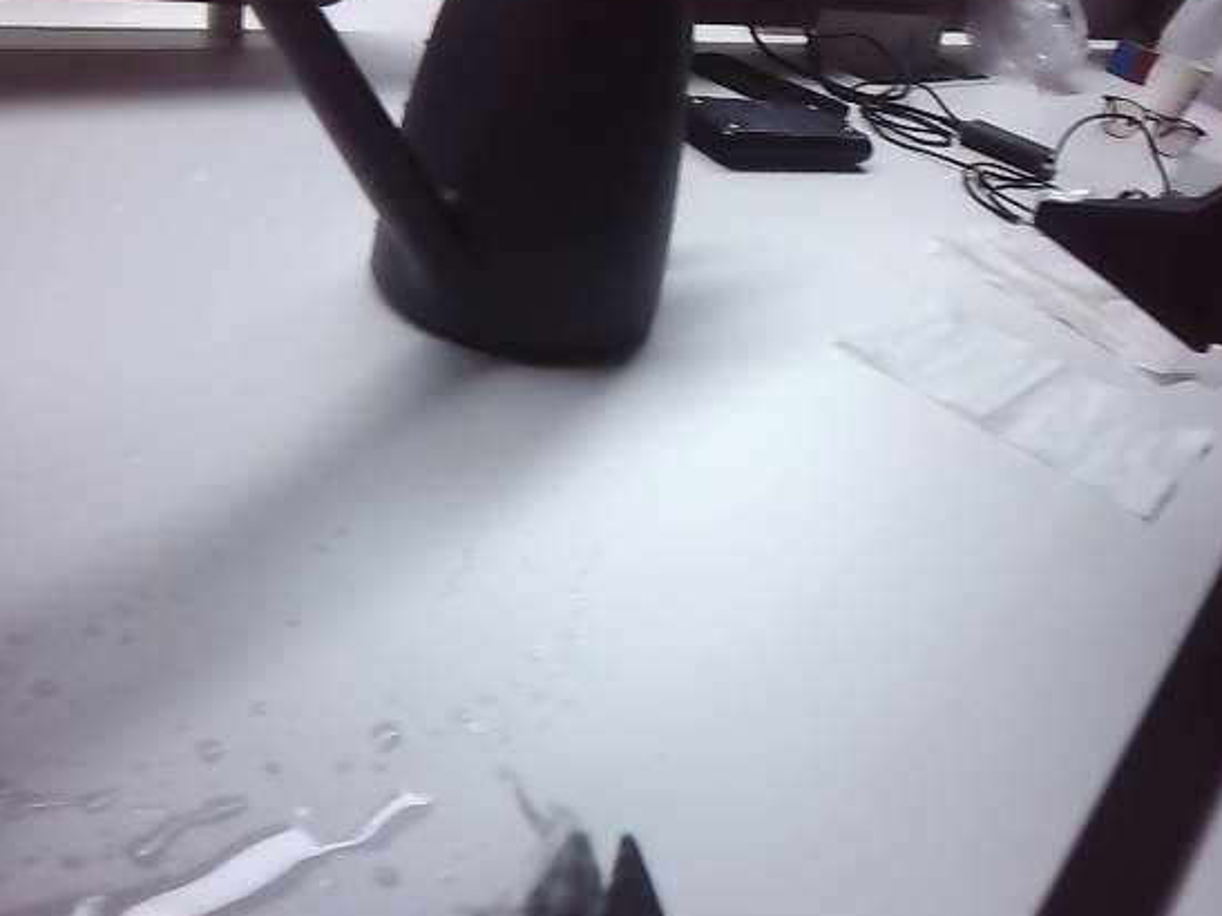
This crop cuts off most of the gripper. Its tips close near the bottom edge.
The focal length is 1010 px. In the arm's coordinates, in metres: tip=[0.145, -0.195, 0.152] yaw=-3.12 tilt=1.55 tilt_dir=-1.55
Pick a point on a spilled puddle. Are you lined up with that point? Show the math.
Spilled puddle: at (188, 905)
Going straight down, the gripper lands: below the image
Offset right in the image: about -0.074 m
Offset up in the image: about 0.079 m
Image right, in the arm's axes = (cos(yaw), sin(yaw)) = (cos(-3.12), sin(-3.12)) = (-1.000, -0.022)
Image up, in the arm's axes = (-sin(yaw), cos(yaw)) = (0.022, -1.000)
Move = offset right * image right + offset up * image up = -0.074 * (-1.000, -0.022) + 0.079 * (0.022, -1.000) = (0.076, -0.077) m
Goal = tip + move = (0.145, -0.195) + (0.076, -0.077) = (0.221, -0.272) m
Distance to move = sqrt(0.076^2 + (-0.077)^2) = 0.108 m
Lined up (within 0.02 m)? 0.108 >= 0.02, so no
